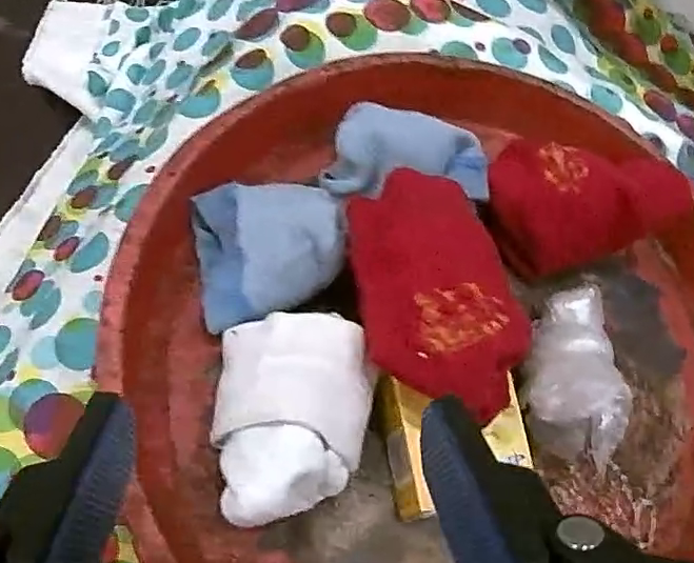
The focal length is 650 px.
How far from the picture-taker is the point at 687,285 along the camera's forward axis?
341 millimetres

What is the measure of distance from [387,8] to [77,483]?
0.351 meters

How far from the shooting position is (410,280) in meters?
0.229

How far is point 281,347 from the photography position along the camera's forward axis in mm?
239

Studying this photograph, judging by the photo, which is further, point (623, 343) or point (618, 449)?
point (623, 343)

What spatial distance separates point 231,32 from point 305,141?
0.134 metres

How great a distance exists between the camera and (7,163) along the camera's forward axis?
0.463 m

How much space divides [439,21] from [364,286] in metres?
0.211

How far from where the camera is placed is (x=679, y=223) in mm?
337

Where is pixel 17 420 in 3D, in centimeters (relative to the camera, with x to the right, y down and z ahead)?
(-13.8, 6.2, 24.4)

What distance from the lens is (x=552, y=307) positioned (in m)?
0.290

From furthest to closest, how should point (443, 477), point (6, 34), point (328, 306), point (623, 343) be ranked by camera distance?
point (6, 34), point (623, 343), point (328, 306), point (443, 477)

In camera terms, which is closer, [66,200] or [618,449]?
[618,449]

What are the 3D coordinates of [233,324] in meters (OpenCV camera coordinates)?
(-0.046, 0.018, 0.262)

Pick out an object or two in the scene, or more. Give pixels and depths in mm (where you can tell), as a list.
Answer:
- yellow box [409,454]
- red sock [435,296]: 225 mm

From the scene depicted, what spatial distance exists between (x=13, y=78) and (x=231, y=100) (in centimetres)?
30.1

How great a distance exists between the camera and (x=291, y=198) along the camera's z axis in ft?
0.879

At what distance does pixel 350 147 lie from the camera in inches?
11.34
